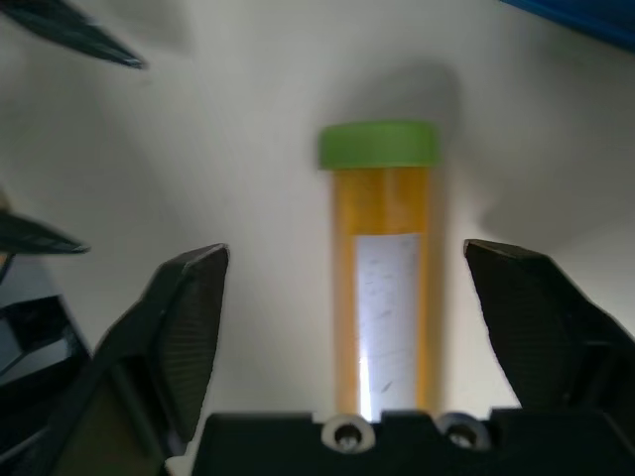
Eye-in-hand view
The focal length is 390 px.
[request] Roughly how far is the spot at (389, 265) from the spot at (148, 438) in the actual scene? No need to be exact.
[reply] 3 inches
[request] how far the spot at (451, 193) from the spot at (566, 352)
No need to be exact.
[reply] 2 inches
[request] In this image, is the yellow tube over 6 inches away from the camera?
[reply] no
